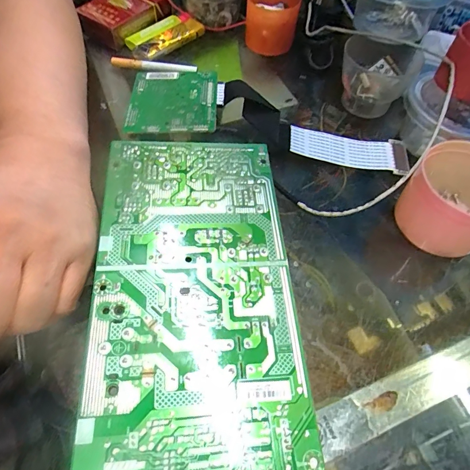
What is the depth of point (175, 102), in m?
0.292
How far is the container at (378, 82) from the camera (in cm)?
31.9
